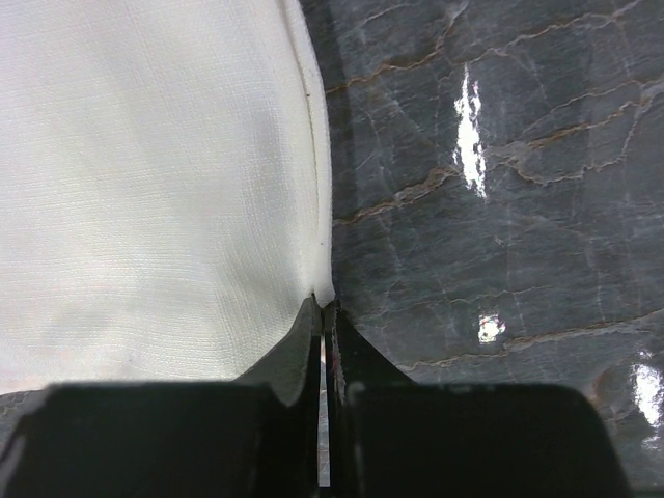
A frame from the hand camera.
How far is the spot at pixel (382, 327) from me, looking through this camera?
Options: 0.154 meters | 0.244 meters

0.154 meters

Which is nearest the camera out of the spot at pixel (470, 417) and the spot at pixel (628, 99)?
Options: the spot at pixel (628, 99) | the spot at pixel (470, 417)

the spot at pixel (470, 417)

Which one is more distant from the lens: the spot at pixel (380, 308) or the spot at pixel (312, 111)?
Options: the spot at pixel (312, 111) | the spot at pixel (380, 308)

the spot at pixel (380, 308)

